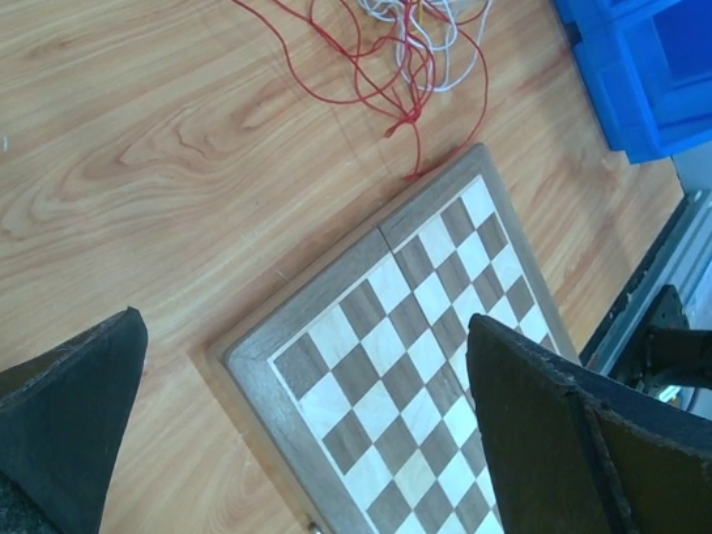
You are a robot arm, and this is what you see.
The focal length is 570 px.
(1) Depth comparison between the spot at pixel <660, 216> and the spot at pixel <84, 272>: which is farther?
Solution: spot at pixel <660, 216>
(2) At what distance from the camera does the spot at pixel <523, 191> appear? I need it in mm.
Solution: 546
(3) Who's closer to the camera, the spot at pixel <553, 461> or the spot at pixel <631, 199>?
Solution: spot at pixel <553, 461>
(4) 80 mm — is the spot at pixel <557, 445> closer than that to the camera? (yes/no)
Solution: No
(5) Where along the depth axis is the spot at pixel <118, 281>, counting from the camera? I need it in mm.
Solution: 300
